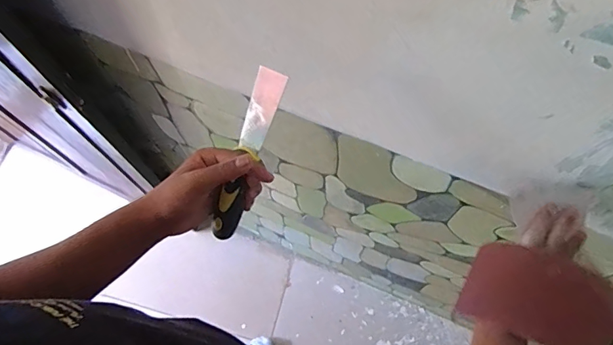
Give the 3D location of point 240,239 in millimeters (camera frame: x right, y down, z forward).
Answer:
(-238, 242, 1558)

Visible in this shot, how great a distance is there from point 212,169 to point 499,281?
13.98 inches

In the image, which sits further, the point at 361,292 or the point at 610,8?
the point at 361,292

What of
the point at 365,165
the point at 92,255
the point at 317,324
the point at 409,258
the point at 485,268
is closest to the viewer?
the point at 92,255

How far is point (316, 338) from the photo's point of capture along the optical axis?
142.5 cm

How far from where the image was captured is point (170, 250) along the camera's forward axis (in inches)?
60.90

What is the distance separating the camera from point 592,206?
53.1 cm

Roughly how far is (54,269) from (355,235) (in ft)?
2.43

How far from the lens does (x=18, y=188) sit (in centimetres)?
166.4

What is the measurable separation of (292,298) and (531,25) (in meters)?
1.28

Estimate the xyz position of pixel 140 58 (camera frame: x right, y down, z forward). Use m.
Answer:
(-0.267, -0.184, 0.696)

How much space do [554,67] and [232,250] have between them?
1.33m

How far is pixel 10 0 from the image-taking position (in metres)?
0.68

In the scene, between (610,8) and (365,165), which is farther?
(365,165)

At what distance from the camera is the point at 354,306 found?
146.1 centimetres

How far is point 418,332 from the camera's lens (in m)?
1.42

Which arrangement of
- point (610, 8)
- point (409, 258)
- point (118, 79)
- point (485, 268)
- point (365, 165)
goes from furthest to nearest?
point (409, 258)
point (118, 79)
point (365, 165)
point (485, 268)
point (610, 8)

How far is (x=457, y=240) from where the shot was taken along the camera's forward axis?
2.677ft

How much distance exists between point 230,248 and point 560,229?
121.2 cm

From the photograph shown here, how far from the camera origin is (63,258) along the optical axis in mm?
421

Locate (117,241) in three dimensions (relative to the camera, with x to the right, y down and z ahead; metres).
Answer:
(-0.190, 0.069, 0.435)

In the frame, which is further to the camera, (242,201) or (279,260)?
(279,260)

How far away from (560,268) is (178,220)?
1.361ft
